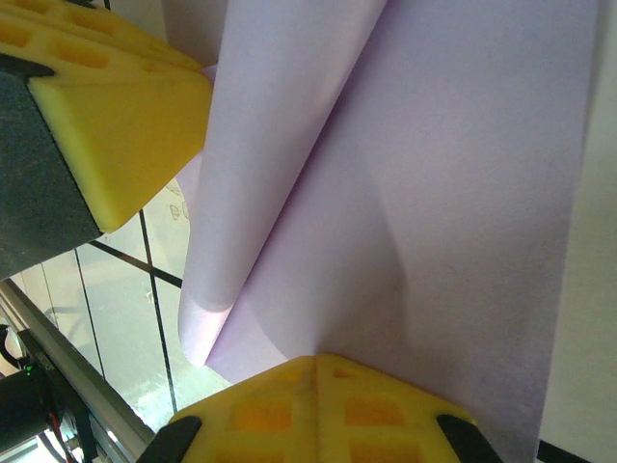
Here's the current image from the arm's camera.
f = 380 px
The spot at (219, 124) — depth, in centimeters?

6.8 cm

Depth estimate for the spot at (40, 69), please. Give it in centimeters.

6.4 cm

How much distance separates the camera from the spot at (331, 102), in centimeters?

6.4 cm

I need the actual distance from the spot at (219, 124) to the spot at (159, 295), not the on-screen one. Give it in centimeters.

10.5 cm

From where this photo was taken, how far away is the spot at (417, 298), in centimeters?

7.1 cm

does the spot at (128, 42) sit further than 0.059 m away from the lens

yes

